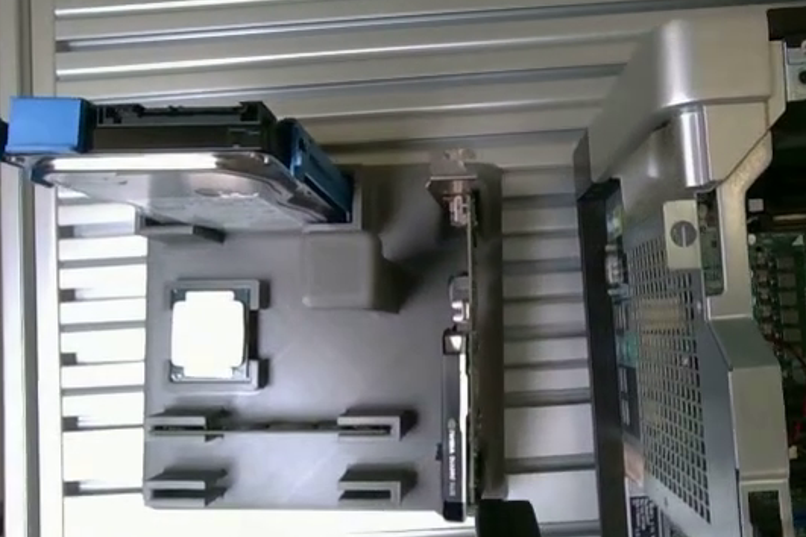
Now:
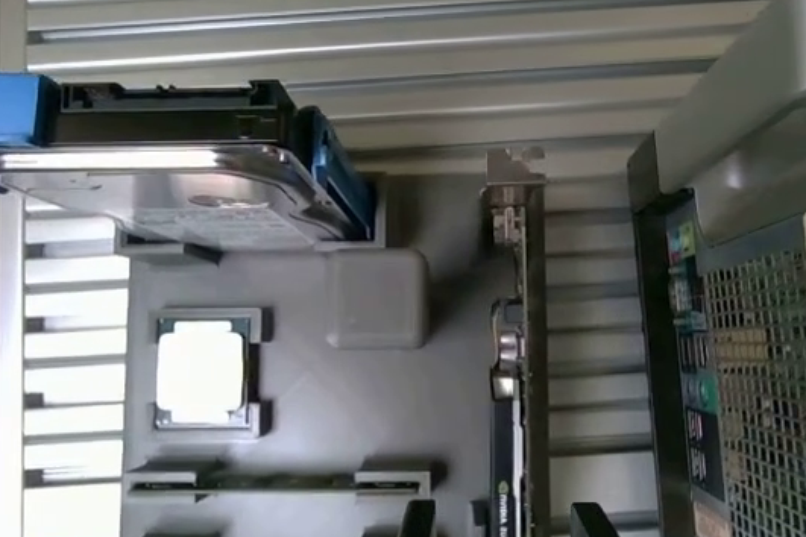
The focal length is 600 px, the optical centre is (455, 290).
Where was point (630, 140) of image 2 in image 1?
[576, 134]
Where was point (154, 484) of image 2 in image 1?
[170, 426]
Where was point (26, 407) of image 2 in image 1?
[63, 364]
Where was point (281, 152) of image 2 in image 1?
[265, 156]
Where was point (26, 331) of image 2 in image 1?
[61, 300]
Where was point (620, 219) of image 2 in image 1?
[569, 203]
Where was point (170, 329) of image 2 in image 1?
[182, 298]
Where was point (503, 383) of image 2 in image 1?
[452, 340]
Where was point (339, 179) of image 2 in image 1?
[316, 174]
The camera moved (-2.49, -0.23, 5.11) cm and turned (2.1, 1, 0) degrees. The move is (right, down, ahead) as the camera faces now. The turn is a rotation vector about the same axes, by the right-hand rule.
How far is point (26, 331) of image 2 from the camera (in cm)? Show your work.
In image 1: (61, 300)
Lens distortion: small
Without the rotation = (61, 300) rotated by (-2.1, -1, 0) degrees = (45, 322)
Disparity in x = 45 - 26 = 19 px
Pixels from centre = 45 - 455 = -410 px
Depth = (focal length * move right - pixels from centre * move ahead) / disparity = (600 * (-2.49) - (-410) * 5.11) / 19 = (-1494 - (-2095.1)) / 19 = 601.1 / 19 = 31.6 cm
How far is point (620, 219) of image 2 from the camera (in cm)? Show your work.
In image 1: (569, 203)
Lens distortion: small
Without the rotation = (569, 203) rotated by (-2.1, -1, 0) degrees = (558, 226)
Disparity in x = 558 - 620 = -62 px
Pixels from centre = 558 - 455 = 103 px
Depth = (focal length * move right - pixels from centre * move ahead) / disparity = (600 * (-2.49) - 103 * 5.11) / (-62) = (-1494 - 526.33) / (-62) = -2020.33 / (-62) = 32.6 cm
